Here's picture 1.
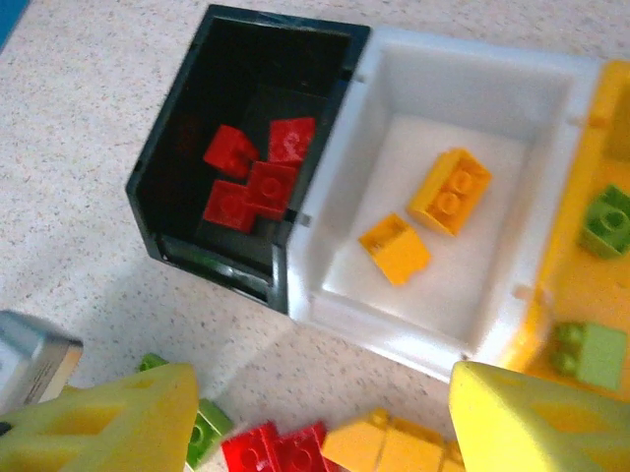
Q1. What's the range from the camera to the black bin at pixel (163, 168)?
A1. 262 millimeters.

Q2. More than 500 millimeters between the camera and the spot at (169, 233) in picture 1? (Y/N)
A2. N.

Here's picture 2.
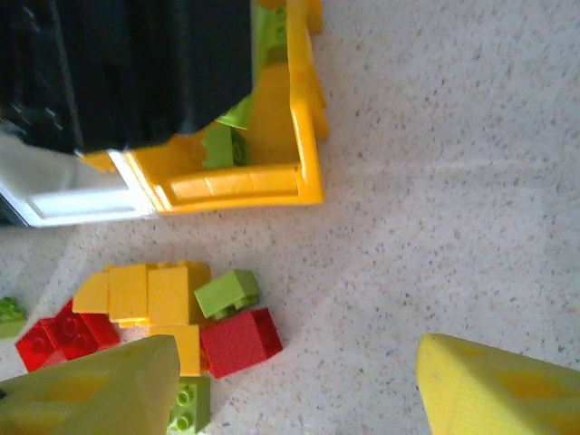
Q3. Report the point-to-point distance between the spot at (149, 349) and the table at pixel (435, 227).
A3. 196 millimeters.

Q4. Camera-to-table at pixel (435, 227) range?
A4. 229 millimeters.

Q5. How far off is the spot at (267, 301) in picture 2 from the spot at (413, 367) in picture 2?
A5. 104 millimeters.

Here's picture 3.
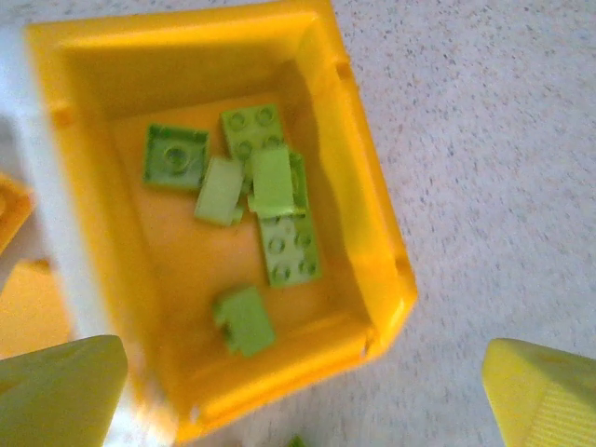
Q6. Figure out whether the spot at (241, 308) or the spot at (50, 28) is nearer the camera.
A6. The spot at (50, 28).

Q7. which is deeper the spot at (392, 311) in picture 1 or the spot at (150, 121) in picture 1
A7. The spot at (150, 121) in picture 1.

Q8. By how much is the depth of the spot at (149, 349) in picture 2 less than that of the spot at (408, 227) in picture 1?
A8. 160 millimeters.

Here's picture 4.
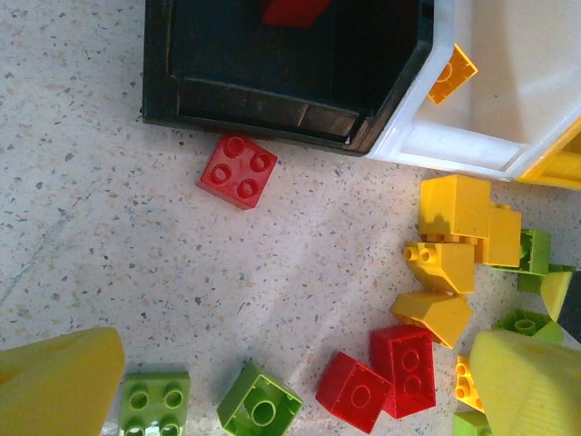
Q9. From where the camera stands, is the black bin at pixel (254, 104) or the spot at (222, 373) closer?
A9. The black bin at pixel (254, 104).

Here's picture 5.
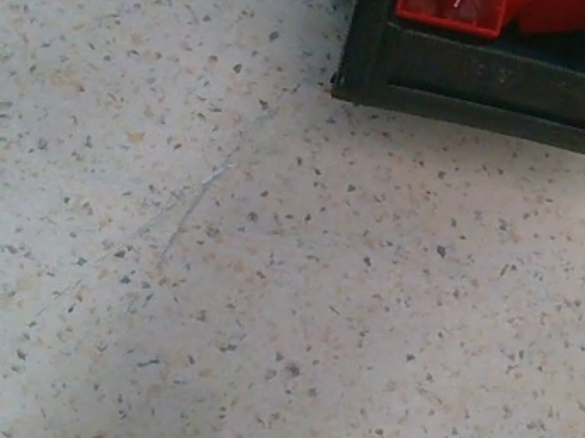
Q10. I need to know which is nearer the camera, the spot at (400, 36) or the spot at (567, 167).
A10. The spot at (400, 36).

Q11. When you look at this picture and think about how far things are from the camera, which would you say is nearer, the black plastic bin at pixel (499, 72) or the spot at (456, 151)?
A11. The black plastic bin at pixel (499, 72).

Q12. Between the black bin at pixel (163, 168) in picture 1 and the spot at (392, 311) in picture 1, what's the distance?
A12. 185 millimeters.

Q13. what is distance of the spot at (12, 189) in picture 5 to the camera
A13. 212 millimeters.

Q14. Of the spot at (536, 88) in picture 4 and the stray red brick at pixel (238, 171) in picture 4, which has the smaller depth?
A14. The stray red brick at pixel (238, 171) in picture 4.

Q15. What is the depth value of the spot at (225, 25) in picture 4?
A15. 200 millimeters.

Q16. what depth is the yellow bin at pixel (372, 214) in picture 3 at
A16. 160 millimeters.

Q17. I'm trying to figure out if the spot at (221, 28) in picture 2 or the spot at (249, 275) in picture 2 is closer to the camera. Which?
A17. The spot at (221, 28) in picture 2.

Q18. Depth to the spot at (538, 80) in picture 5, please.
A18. 210 millimeters.

